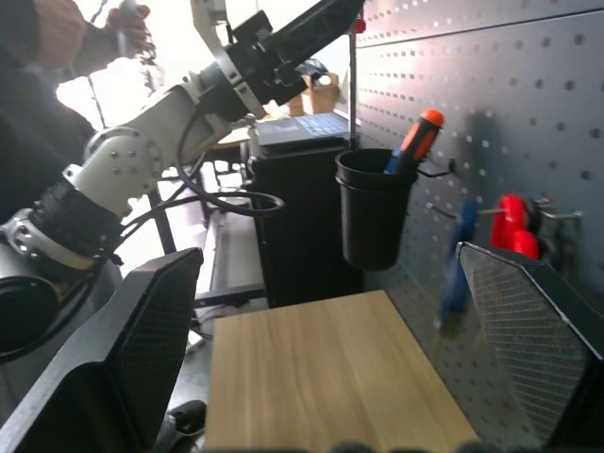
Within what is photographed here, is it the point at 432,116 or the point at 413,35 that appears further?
the point at 413,35

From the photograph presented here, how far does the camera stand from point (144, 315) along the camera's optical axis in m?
0.070

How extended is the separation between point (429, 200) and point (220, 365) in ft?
1.173

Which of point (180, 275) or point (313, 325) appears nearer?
point (180, 275)

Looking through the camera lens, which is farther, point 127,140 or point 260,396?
point 260,396

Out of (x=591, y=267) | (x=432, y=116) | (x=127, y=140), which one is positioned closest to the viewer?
(x=591, y=267)

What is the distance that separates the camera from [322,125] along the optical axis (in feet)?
2.970

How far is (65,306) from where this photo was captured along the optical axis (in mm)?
302

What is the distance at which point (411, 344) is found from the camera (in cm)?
51.1

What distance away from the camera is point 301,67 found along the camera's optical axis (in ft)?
0.915

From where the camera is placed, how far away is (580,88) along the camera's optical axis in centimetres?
20.4

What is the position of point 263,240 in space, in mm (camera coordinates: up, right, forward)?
(-29, -77, 839)

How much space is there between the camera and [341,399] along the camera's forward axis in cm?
44.1

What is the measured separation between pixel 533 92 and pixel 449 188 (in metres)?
0.130

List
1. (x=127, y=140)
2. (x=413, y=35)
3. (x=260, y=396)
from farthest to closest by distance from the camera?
1. (x=260, y=396)
2. (x=413, y=35)
3. (x=127, y=140)

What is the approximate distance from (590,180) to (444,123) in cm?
16.0

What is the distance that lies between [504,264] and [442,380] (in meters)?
0.426

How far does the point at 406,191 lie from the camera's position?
359 millimetres

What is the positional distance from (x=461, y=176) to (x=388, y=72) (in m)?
0.196

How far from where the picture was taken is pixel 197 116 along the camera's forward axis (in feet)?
0.921

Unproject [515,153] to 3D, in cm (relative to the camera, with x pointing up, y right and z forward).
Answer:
(5.3, 15.7, 26.3)

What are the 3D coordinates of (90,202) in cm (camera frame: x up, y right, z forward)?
(1.9, -15.4, 27.1)

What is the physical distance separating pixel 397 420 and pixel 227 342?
0.270 meters
